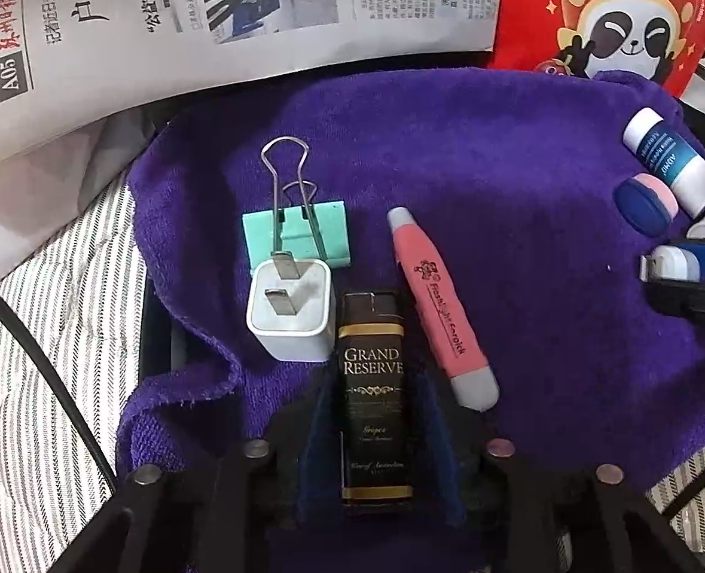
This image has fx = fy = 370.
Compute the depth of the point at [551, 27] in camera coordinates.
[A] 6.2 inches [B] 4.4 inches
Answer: [A] 6.2 inches
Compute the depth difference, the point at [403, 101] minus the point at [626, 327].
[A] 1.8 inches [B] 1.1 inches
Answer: [A] 1.8 inches
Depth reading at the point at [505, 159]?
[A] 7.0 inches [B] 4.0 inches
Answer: [A] 7.0 inches
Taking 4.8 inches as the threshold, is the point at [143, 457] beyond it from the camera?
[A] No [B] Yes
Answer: [A] No
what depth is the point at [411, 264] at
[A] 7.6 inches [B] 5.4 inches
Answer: [B] 5.4 inches
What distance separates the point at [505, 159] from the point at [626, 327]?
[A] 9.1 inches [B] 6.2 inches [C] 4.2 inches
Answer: [C] 4.2 inches
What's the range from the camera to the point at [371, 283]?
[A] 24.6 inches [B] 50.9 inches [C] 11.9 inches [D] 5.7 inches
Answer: [D] 5.7 inches
